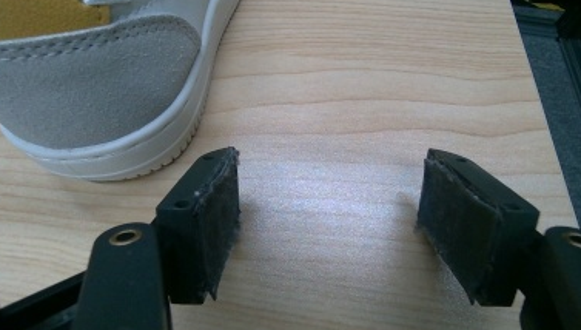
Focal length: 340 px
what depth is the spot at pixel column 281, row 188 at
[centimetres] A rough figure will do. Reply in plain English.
In camera coordinates, the spot at pixel column 281, row 188 has a depth of 11 cm.
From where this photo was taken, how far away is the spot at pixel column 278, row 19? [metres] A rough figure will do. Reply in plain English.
In this image, the depth of the spot at pixel column 278, row 19 is roughly 0.15 m.
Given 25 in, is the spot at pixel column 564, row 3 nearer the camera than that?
no
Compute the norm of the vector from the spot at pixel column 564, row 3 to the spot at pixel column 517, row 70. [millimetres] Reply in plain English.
As the crow flies, the spot at pixel column 564, row 3 to the spot at pixel column 517, row 70 is 1280 mm.
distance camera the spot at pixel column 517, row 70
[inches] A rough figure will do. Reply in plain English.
The estimated depth of the spot at pixel column 517, row 70 from the camera is 5 in.
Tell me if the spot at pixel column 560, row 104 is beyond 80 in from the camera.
no
